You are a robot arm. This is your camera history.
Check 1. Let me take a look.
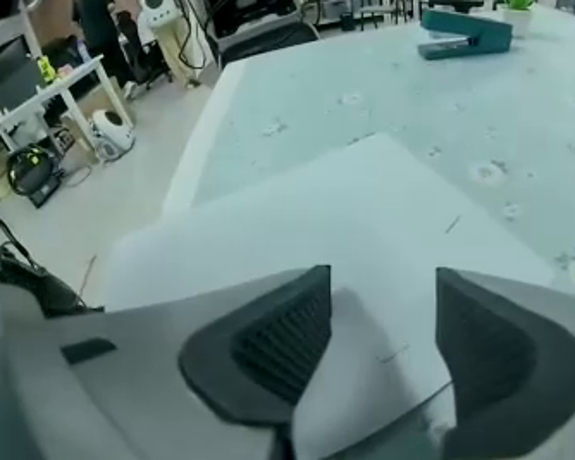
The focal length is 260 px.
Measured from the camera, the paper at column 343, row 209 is 15.4 centimetres away.
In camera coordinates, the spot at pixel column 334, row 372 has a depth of 11.8 centimetres.
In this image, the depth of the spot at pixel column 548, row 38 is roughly 18.3 centimetres.
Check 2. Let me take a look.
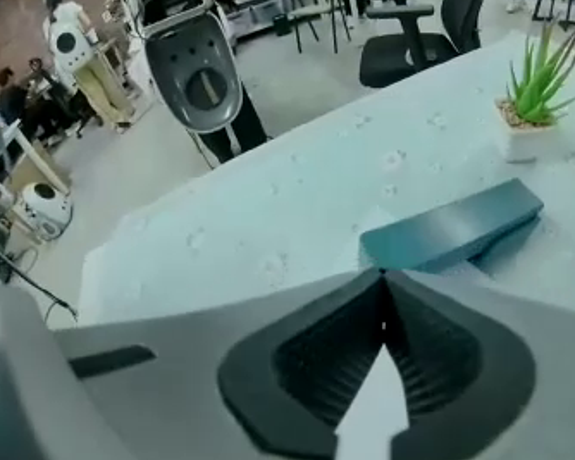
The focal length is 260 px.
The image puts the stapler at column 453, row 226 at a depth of 12.8 centimetres.
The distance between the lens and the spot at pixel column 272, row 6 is 268.9 centimetres.
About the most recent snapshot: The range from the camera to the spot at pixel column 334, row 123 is 29.2 centimetres.
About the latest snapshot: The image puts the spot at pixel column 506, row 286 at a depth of 14.1 centimetres.
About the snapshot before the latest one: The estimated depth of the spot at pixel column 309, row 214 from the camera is 16.1 centimetres.
